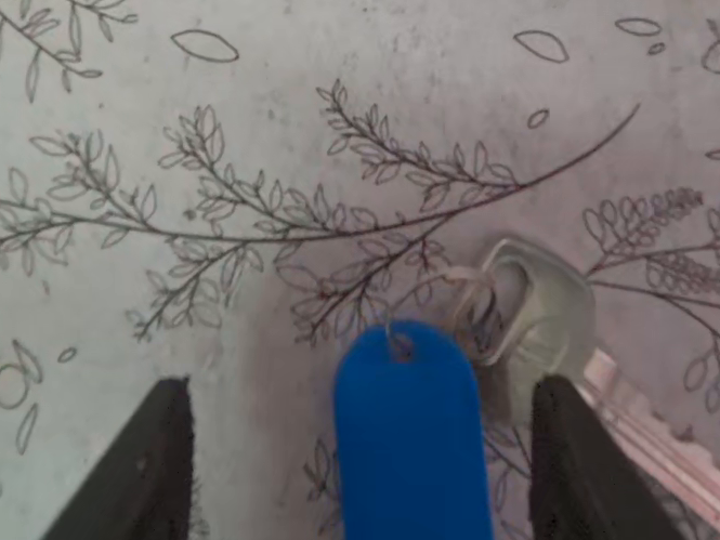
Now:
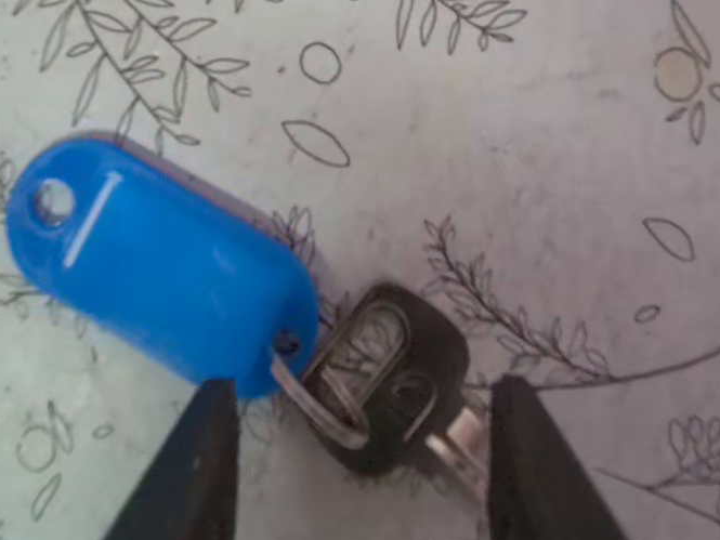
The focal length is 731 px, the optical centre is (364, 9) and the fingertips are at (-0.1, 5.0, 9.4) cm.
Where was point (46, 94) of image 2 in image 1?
out of view
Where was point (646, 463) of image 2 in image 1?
[572, 256]
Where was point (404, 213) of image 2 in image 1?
[296, 87]
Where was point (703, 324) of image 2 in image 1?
[591, 114]
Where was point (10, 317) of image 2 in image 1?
out of view
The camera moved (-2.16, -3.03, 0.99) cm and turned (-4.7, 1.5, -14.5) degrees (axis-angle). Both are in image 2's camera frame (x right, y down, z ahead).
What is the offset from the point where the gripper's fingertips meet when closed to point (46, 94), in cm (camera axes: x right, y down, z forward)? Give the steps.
Same point in image 1: out of view, so can't triangulate
Estimated depth ≈ 10.9 cm
Right of the camera = (x - centre x) * depth / focal length = (46 - 364) * 10.9 / 731 = -4.7 cm
Down from the camera = (y - centre y) * depth / focal length = (94 - 9) * 10.9 / 731 = 1.3 cm
Offset = (right, down, depth) - fingertips = (-4.7, 1.3, 10.9) - (-0.1, 5.0, 9.4) = (-4.6, -3.7, 1.5) cm
Between the fingers? no
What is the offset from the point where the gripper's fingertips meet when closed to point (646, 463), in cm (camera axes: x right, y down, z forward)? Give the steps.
Same point in image 1: (572, 256)
Lens distortion: small
With the camera's turn undone = (572, 256) rotated by (4.7, -1.5, 14.5) degrees = (488, 230)
Parallax in y = 230 - 463 = -233 px
Pixels from centre = 230 - 9 = 221 px
Depth = (focal length * move down - pixels from centre * move ahead) / parallax = (731 * (-3.03) - 221 * 0.99) / (-233) = (-2214.93 - 218.79) / (-233) = -2433.72 / (-233) = 10.4 cm
Right of the camera ≈ 4.0 cm
Down from the camera ≈ 6.1 cm
Offset = (right, down, depth) - fingertips = (4.0, 6.1, 10.4) - (-0.1, 5.0, 9.4) = (4.1, 1.1, 1.0) cm
Between the fingers? maybe
